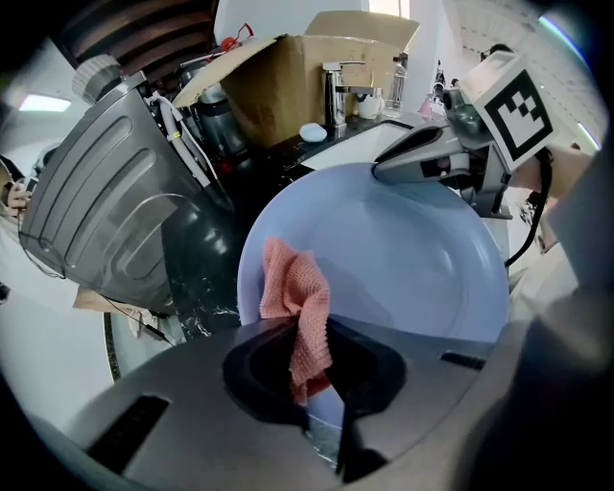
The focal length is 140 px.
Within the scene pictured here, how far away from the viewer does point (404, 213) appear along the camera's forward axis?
16.2 cm

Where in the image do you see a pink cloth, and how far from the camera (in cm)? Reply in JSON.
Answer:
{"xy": [299, 311], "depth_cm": 9.9}

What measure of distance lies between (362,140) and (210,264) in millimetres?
454

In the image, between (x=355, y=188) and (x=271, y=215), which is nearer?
(x=271, y=215)

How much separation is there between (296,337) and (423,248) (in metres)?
0.161

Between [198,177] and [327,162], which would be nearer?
[327,162]

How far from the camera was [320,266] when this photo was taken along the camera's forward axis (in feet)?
0.468

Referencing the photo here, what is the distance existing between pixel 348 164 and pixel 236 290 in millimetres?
192

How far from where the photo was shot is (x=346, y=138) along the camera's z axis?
31.0cm

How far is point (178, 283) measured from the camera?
14.9cm

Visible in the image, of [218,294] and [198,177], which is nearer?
[218,294]

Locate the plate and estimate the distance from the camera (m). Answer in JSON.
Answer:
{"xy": [413, 265], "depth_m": 0.137}

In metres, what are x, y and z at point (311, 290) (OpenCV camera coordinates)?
(0.001, 0.032, 0.102)

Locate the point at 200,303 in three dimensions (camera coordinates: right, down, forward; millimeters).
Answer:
(-121, 65, 134)

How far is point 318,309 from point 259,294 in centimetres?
4.8

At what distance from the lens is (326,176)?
157 millimetres

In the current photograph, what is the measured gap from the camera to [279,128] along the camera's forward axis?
0.392 m

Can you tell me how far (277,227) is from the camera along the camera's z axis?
0.457 feet

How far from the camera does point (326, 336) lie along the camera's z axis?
8.4 cm
